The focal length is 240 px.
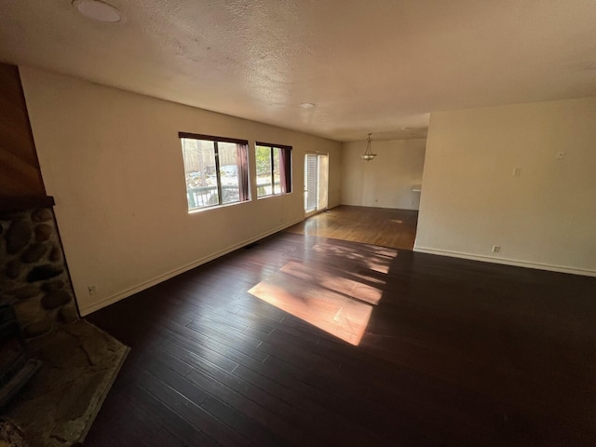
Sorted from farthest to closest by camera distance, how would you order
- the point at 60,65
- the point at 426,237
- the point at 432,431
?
the point at 426,237 → the point at 60,65 → the point at 432,431

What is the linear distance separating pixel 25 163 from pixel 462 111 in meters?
5.35

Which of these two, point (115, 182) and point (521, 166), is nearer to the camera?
point (115, 182)

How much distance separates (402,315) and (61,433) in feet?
9.09

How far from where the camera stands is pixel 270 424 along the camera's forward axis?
57.9 inches

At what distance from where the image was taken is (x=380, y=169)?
8.68 metres

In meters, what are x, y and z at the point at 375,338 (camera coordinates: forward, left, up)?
(2.21, -0.72, -1.06)

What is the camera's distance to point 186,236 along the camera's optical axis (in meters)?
3.64

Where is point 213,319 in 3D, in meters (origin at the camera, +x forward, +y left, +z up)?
(2.47, 0.87, -1.00)

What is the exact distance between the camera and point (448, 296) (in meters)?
2.93

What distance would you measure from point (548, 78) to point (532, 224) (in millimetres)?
2195

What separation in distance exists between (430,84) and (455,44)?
924mm

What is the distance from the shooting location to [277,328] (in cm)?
235

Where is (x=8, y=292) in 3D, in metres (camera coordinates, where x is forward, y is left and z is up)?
(2.04, 2.47, -0.59)

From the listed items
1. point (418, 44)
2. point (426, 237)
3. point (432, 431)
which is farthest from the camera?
point (426, 237)

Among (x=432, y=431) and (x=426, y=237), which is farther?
(x=426, y=237)

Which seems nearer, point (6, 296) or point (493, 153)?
point (6, 296)

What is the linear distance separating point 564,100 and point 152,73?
16.5ft

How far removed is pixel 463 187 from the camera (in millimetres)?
3934

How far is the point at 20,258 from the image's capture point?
2090 millimetres

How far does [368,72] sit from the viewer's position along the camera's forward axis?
2.20 meters

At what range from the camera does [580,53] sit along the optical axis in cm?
185

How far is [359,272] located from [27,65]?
162 inches
